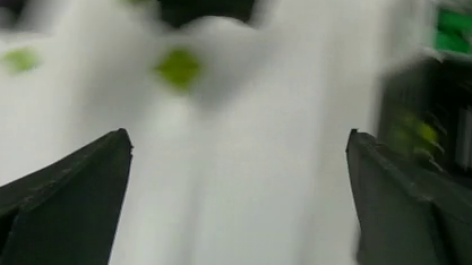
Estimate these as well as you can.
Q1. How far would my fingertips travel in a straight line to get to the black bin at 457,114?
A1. 320 mm

